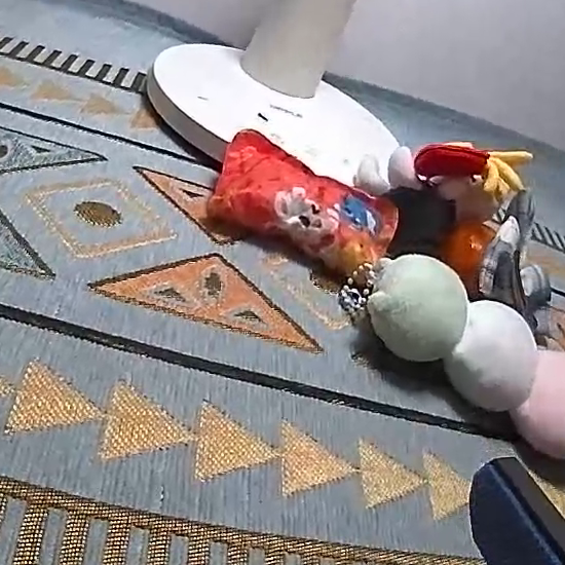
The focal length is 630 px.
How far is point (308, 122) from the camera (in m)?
0.35
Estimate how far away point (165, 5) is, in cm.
41.4
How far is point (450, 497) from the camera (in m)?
0.20
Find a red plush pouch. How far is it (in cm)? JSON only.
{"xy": [267, 190], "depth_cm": 26.1}
